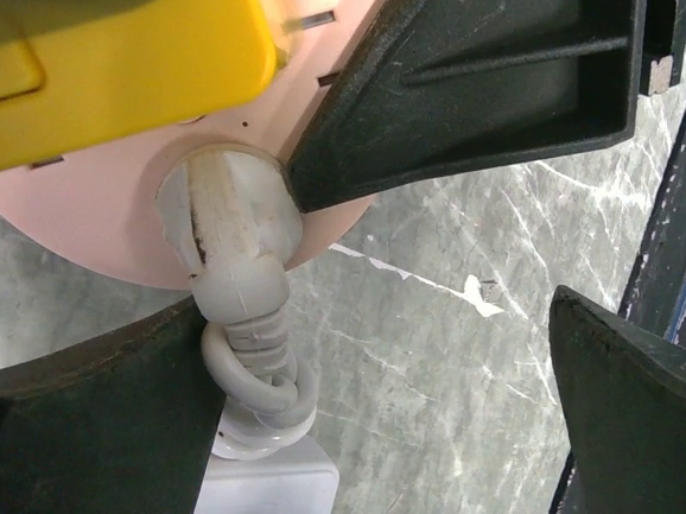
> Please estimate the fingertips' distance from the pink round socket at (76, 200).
That's about 3.2 inches.
